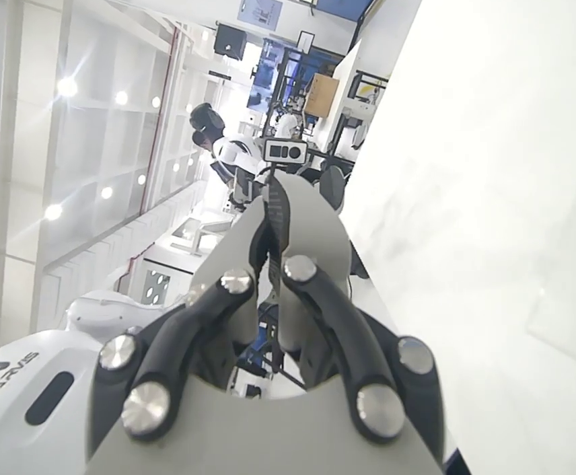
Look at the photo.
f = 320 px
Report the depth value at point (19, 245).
4250 millimetres
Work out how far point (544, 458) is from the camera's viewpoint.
185 millimetres
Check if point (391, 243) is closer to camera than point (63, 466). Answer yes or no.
no
